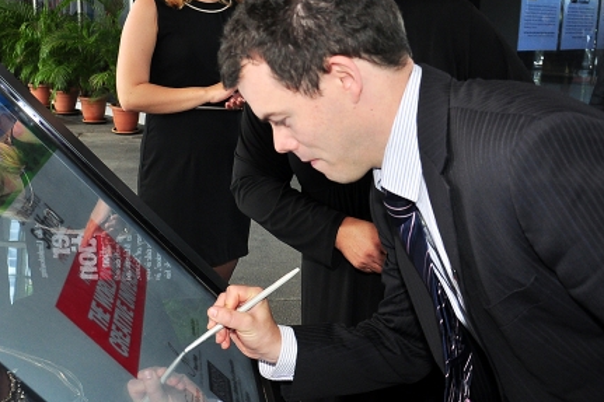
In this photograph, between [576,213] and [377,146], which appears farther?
[377,146]

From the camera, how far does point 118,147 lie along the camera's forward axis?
901 cm

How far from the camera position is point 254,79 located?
1207 mm

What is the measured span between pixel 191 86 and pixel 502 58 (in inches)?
46.5

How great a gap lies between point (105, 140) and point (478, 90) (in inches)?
343

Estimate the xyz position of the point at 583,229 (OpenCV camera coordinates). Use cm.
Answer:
(33, 3, 103)

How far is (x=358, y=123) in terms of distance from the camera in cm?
122

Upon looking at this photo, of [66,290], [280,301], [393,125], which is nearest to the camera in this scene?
[66,290]

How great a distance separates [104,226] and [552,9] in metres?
8.37

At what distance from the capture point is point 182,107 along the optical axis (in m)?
2.73

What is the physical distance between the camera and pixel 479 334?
4.06 ft

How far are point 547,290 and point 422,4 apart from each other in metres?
0.97

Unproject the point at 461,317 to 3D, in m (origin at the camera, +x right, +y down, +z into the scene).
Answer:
(0.25, 0.18, 1.35)

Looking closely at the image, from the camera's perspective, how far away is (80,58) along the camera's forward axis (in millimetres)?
11019

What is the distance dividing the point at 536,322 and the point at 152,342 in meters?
0.51

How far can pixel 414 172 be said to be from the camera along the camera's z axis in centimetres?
124

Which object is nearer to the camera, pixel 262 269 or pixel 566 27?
pixel 262 269

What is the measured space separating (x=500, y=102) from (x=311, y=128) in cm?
26

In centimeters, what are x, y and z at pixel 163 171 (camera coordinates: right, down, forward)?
(-46, -10, 281)

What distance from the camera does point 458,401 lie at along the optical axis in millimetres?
1393

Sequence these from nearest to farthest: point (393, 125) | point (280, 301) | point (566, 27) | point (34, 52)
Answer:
1. point (393, 125)
2. point (280, 301)
3. point (566, 27)
4. point (34, 52)

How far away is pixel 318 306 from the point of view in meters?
2.13

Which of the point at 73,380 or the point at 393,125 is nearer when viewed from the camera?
the point at 73,380
